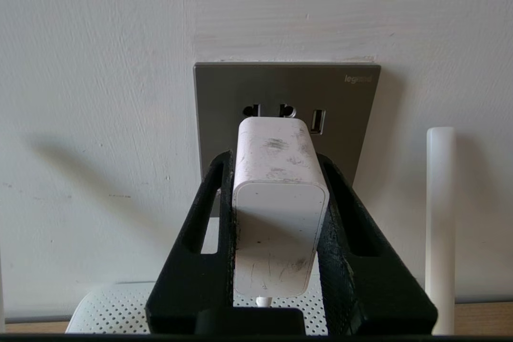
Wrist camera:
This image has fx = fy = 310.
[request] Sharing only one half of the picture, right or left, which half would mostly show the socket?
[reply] right
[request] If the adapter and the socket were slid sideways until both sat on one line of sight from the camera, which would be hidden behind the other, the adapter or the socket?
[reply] the socket
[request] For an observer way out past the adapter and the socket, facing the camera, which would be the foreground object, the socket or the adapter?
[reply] the socket
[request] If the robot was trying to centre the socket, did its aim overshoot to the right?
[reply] no
